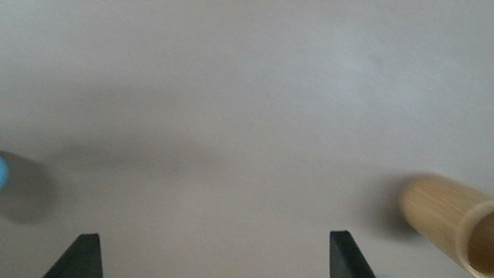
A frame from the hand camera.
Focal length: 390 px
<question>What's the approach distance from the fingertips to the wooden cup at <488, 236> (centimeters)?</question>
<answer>~25.6 centimeters</answer>
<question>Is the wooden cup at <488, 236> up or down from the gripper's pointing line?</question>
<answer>down</answer>
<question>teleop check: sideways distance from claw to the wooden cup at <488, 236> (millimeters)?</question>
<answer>292 millimeters right</answer>
